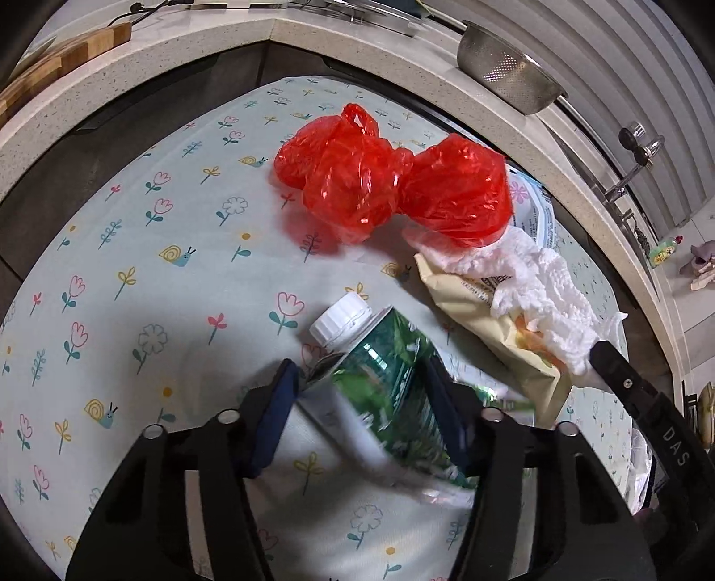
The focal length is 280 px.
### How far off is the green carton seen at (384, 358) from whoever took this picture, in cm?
10.5 centimetres

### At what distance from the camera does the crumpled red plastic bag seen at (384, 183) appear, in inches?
4.9 inches

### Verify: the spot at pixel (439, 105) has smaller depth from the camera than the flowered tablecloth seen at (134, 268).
No

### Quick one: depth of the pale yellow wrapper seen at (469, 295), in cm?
14.9 centimetres

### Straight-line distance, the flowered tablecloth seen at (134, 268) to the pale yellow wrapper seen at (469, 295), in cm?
19.3 centimetres

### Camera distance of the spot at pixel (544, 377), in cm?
13.7 centimetres

